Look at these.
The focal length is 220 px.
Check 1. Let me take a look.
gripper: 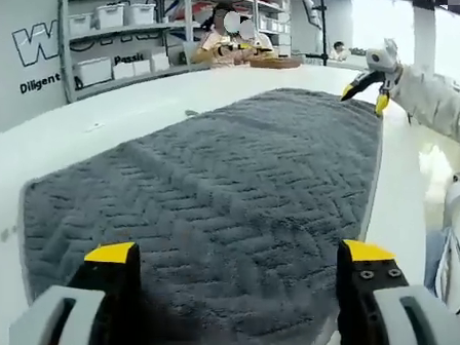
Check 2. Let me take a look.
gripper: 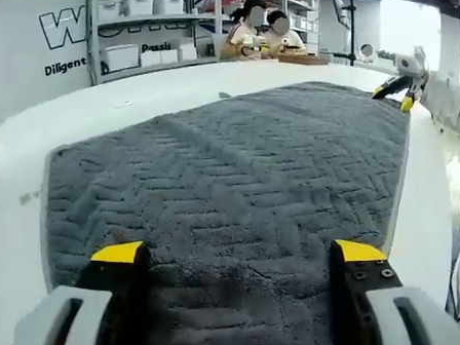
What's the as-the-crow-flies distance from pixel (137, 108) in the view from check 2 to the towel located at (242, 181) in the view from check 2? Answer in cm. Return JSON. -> {"estimate_cm": 32.5}
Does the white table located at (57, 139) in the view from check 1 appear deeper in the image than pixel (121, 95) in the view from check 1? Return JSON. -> {"estimate": false}
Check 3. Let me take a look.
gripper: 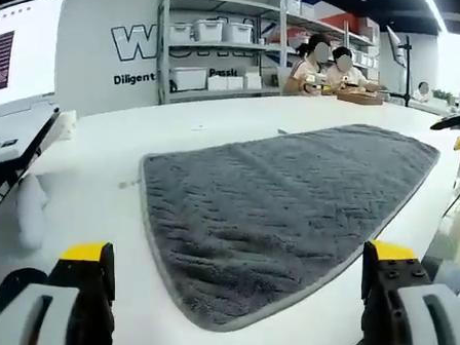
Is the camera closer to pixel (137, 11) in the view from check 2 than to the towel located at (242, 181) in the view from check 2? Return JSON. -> {"estimate": false}
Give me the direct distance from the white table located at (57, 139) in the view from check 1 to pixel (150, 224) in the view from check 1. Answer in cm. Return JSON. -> {"estimate_cm": 39.9}
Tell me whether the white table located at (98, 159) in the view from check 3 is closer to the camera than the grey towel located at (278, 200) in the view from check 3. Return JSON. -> {"estimate": false}
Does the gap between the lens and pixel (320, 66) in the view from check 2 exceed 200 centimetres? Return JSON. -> {"estimate": false}
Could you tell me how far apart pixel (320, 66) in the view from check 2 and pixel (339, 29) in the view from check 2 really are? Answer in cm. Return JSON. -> {"estimate_cm": 469.2}
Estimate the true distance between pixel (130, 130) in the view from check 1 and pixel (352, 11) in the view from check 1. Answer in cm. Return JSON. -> {"estimate_cm": 614.1}
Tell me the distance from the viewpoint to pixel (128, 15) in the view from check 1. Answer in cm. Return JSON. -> {"estimate_cm": 167.0}
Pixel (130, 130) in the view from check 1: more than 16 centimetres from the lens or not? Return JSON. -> {"estimate": true}
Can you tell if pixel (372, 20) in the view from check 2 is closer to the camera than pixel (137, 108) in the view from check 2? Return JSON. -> {"estimate": false}
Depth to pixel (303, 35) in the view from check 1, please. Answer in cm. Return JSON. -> {"estimate_cm": 463.8}
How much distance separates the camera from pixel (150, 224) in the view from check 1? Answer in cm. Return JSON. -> {"estimate_cm": 17.2}
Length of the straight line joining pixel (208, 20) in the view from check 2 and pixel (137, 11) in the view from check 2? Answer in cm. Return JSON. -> {"estimate_cm": 139.5}
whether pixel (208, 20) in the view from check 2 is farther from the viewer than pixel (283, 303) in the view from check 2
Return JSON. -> {"estimate": true}
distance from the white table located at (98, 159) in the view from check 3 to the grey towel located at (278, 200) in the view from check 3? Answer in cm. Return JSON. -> {"estimate_cm": 36.3}
